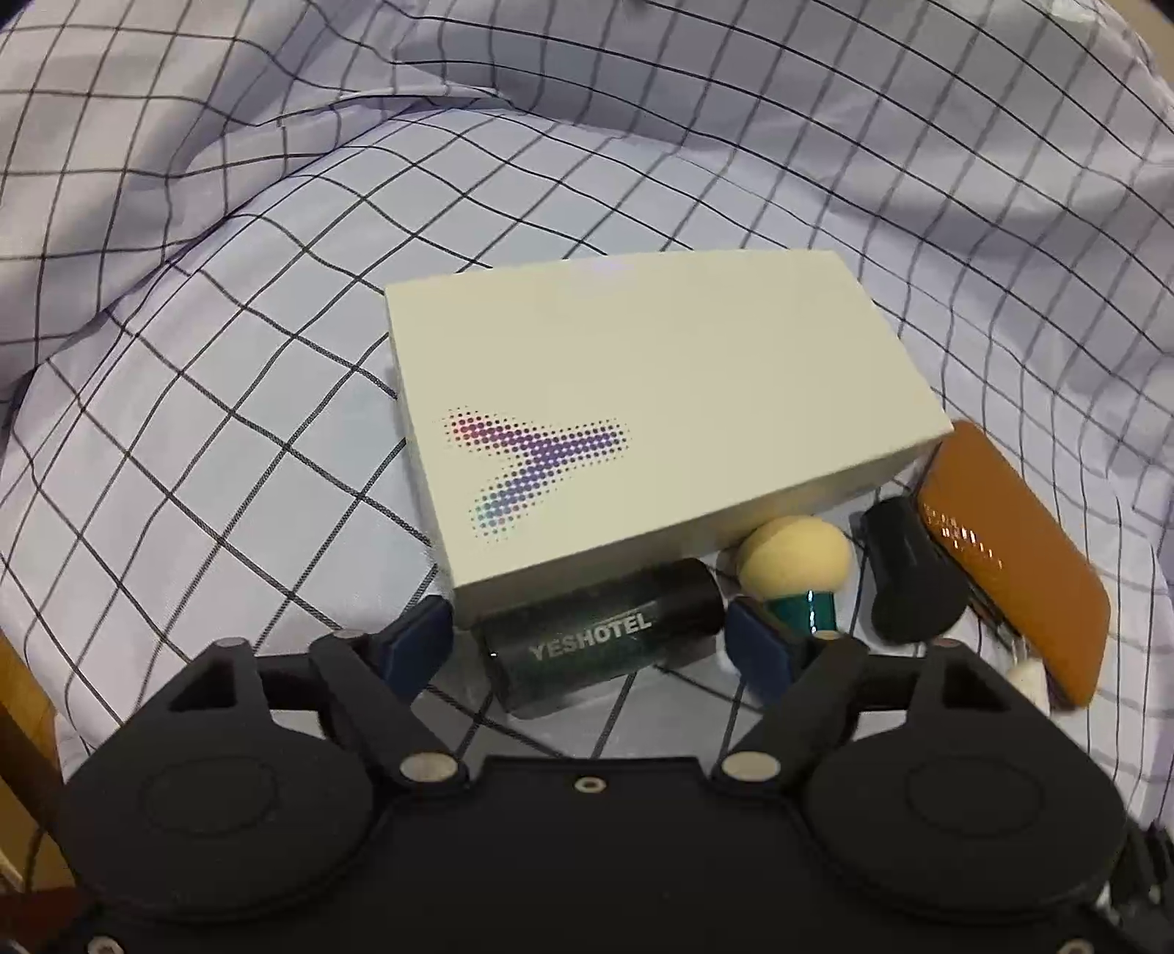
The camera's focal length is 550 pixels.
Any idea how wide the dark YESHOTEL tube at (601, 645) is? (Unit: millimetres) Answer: 26 millimetres
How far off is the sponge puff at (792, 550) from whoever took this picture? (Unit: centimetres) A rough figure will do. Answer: 15 centimetres
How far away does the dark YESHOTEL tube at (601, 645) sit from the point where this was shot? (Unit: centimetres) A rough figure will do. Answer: 14 centimetres
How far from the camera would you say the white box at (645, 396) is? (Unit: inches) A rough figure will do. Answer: 6 inches
